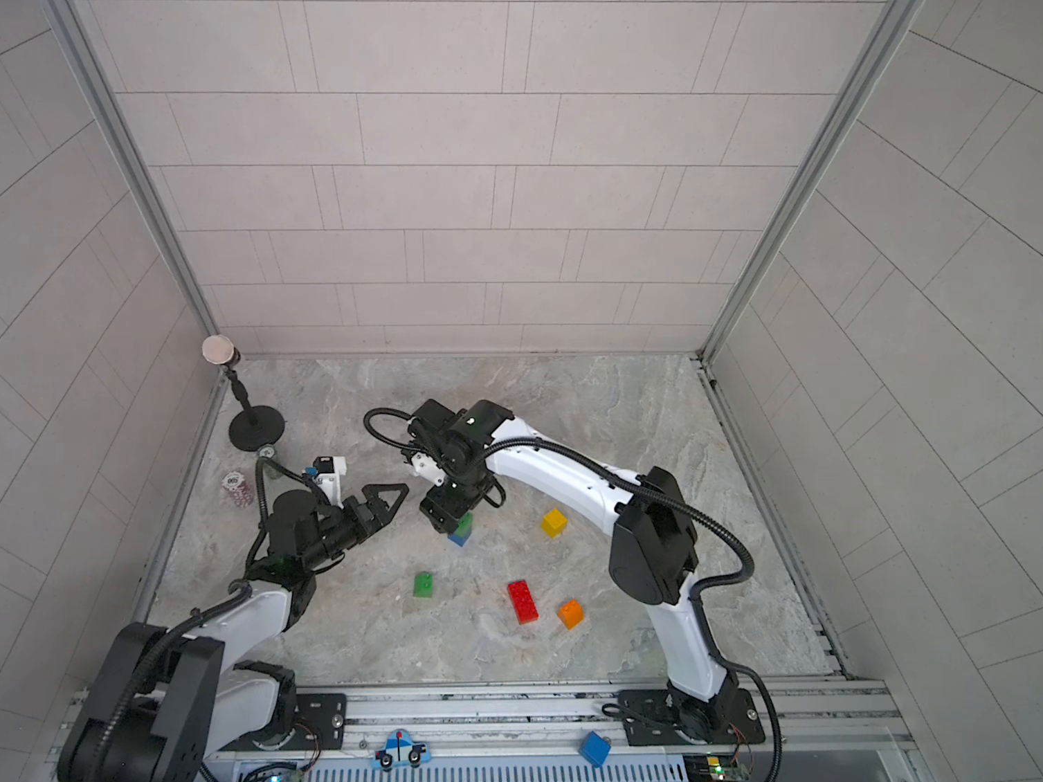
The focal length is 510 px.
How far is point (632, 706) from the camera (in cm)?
74.6
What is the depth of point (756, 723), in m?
0.728
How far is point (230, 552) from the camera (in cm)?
89.8
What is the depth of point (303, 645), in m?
0.804
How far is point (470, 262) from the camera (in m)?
1.055
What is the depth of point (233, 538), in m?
0.917
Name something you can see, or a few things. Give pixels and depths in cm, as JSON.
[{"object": "long red lego brick", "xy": [520, 594], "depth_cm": 84.2}, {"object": "blue cube on rail", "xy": [594, 748], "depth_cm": 70.0}, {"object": "black microphone stand", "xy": [259, 428], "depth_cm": 106.0}, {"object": "orange square lego brick", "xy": [572, 614], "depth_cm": 82.2}, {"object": "small green lego brick", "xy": [423, 585], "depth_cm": 84.6}, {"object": "pink white small cup", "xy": [243, 497], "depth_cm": 93.4}]
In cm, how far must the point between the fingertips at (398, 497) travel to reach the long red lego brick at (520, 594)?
25.8
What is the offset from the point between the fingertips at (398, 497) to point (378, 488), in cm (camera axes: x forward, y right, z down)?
-7.5, -2.3, -2.9
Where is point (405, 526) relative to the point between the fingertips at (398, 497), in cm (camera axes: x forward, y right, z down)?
10.4, 0.4, 7.4
